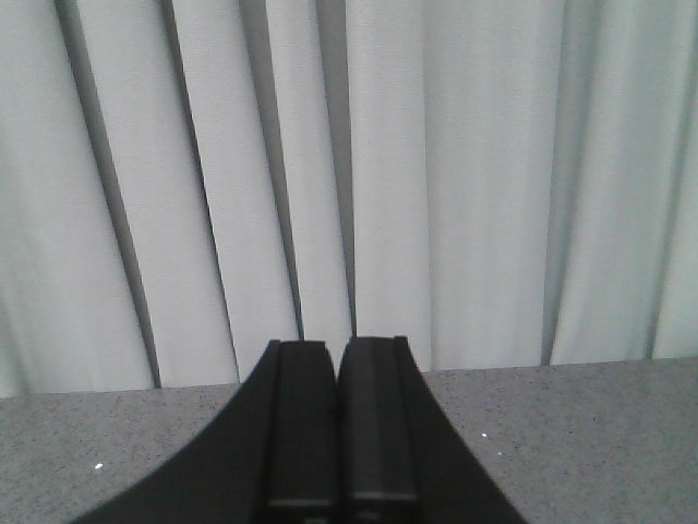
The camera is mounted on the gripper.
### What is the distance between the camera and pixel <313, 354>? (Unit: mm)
106 millimetres

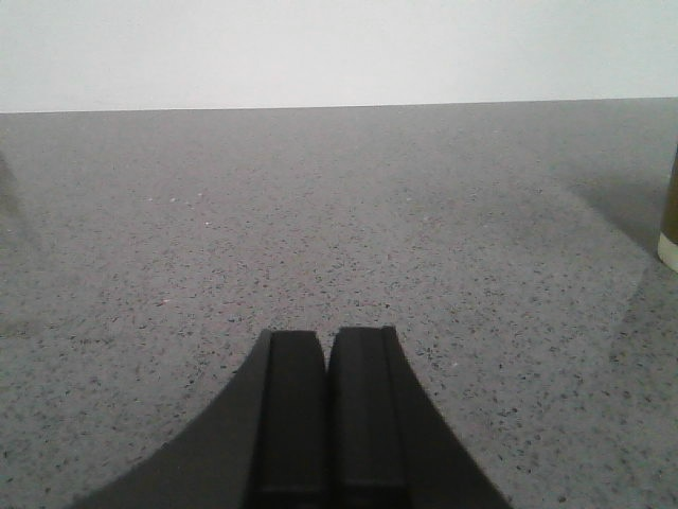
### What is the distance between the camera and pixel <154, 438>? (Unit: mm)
214 millimetres

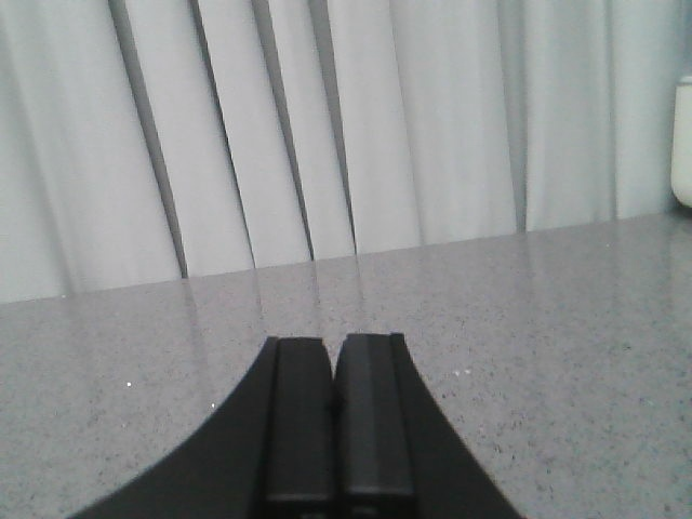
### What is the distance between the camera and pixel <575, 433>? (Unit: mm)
323 millimetres

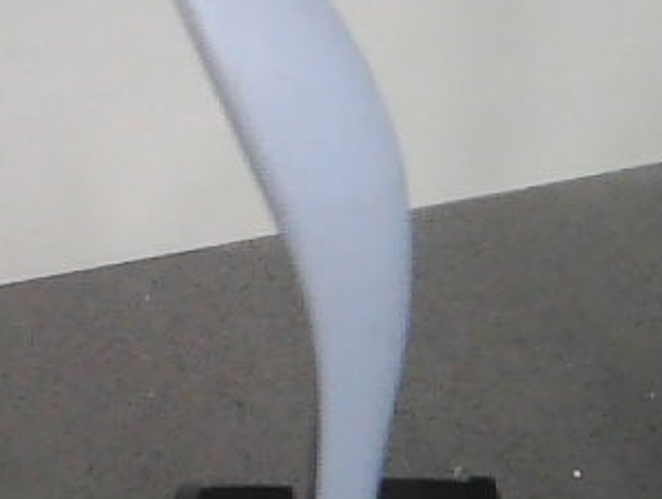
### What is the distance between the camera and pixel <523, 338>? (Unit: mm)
641 millimetres

